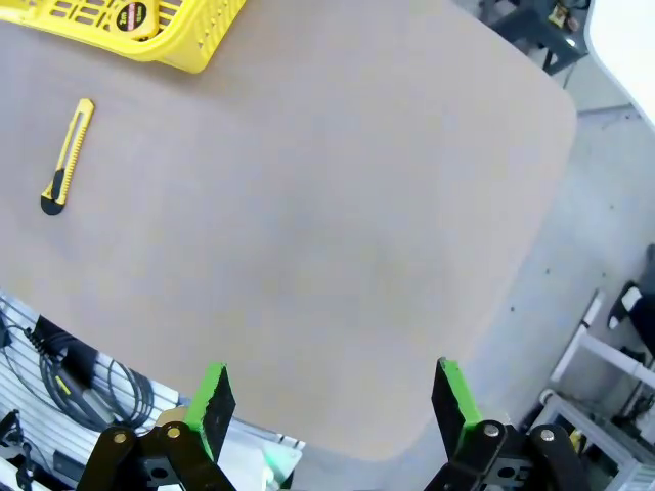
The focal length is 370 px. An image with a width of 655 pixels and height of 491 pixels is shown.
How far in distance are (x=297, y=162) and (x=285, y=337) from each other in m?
0.200

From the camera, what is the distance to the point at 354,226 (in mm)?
413

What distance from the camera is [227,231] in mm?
399

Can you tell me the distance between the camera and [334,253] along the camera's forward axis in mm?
417

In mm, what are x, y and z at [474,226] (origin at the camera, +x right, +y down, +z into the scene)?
(178, -36, 430)

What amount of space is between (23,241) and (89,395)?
0.302 metres

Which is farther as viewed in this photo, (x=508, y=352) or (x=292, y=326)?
(x=508, y=352)

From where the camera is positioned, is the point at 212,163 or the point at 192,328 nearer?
the point at 212,163

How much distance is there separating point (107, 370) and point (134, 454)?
0.606 m

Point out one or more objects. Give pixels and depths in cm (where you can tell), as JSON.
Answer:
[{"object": "tape measure", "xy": [129, 15], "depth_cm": 31.0}, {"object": "utility knife", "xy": [68, 155], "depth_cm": 35.0}, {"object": "table", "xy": [338, 205], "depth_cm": 40.7}, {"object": "basket", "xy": [195, 42]}]

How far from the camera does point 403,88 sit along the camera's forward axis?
388mm

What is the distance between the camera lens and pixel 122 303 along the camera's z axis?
0.400 m

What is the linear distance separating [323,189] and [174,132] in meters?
0.179

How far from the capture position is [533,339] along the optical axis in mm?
1538

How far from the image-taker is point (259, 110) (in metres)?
0.377

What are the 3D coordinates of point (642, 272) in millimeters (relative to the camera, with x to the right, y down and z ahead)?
(1776, 93, 1567)

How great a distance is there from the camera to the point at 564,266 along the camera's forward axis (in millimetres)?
1485

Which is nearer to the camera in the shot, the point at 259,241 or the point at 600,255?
the point at 259,241
